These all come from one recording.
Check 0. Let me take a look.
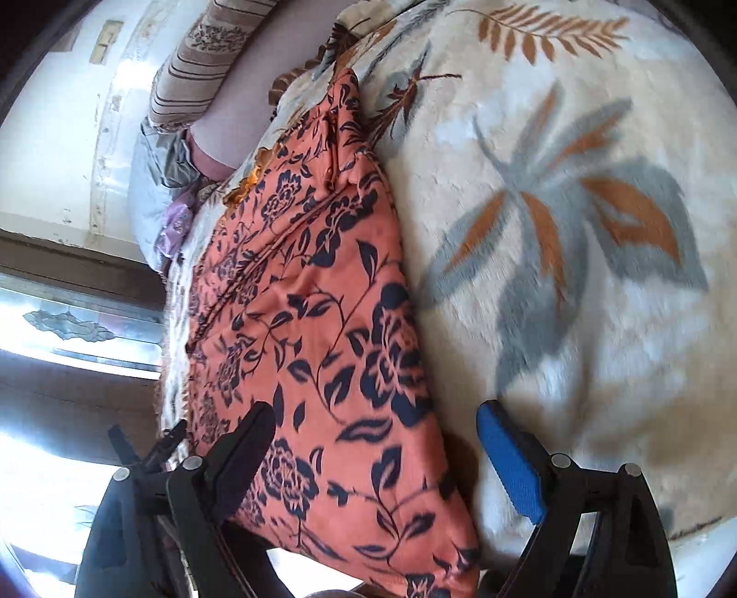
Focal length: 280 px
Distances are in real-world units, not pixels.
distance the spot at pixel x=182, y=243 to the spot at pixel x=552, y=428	0.938 m
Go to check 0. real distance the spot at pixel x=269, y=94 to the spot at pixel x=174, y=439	0.672 m
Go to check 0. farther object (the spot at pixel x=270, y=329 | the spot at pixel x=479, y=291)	the spot at pixel x=270, y=329
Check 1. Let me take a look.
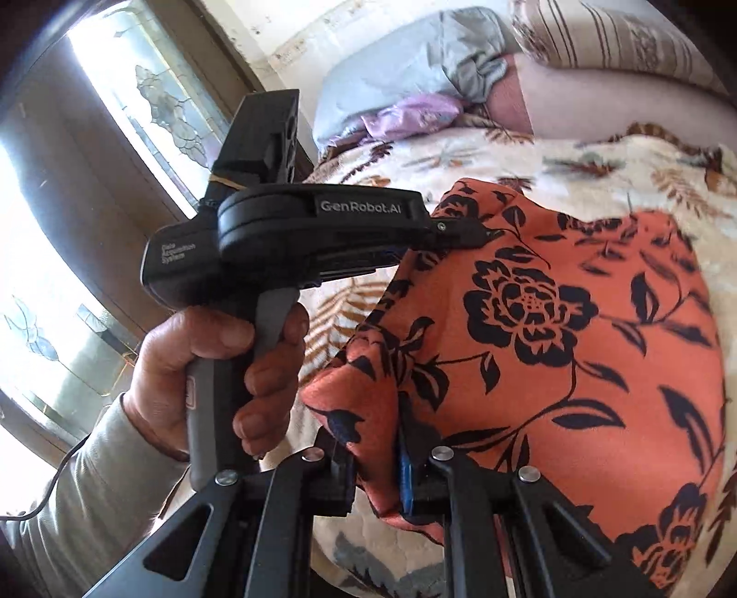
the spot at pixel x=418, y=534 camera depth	0.132 m
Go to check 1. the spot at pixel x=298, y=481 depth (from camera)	0.069 m
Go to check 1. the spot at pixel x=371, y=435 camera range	0.092 m
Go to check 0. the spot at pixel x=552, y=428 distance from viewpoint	0.086 m
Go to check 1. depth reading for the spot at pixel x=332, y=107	0.677 m
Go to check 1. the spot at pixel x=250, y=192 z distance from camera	0.086 m
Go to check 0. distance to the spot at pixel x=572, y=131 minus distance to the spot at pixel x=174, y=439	-0.272 m
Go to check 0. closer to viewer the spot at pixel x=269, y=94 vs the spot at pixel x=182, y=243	the spot at pixel x=269, y=94
